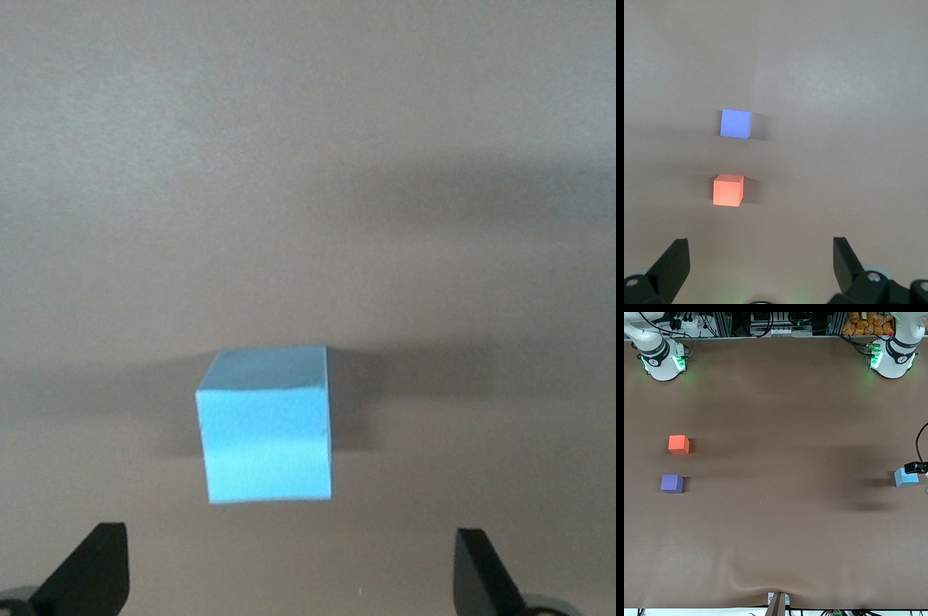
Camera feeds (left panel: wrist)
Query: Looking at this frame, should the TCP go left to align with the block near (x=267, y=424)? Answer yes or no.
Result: yes
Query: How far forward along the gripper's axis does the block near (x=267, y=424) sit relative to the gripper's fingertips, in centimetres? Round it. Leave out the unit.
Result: 9
